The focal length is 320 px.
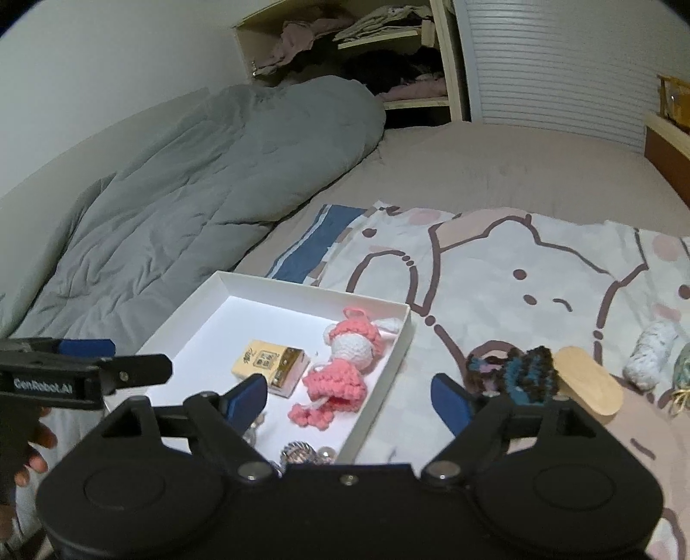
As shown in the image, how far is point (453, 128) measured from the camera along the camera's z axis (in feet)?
2.797

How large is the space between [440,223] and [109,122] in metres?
0.974

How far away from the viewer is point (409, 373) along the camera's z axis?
32.0cm

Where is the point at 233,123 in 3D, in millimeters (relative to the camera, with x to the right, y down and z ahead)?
(-350, -519, 797)

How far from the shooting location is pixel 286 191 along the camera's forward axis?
64.6cm

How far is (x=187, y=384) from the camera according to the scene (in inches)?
14.42

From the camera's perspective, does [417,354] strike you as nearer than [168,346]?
Yes

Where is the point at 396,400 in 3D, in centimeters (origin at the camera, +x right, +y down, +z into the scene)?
(4.3, 9.8, 30.1)

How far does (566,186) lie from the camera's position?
1.707 ft

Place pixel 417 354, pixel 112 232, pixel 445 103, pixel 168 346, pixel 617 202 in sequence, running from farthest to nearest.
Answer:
pixel 445 103, pixel 112 232, pixel 617 202, pixel 168 346, pixel 417 354

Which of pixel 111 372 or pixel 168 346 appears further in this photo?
pixel 168 346

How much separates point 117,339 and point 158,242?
0.182 metres

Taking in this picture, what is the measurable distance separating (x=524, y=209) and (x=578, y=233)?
0.119 metres

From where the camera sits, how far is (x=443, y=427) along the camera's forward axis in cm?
26.7

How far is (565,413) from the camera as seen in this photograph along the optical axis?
7.4 centimetres

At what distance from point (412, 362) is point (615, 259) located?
33.2 cm

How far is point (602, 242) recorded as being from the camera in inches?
14.38

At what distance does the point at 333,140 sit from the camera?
775mm

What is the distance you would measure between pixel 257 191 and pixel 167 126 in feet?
1.966

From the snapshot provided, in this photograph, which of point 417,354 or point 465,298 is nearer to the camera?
point 417,354

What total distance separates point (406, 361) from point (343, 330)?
3.03 inches

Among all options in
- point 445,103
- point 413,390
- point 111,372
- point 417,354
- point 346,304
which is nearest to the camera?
point 111,372

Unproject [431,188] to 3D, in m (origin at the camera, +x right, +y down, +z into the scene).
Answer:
(0.163, -0.230, 0.620)
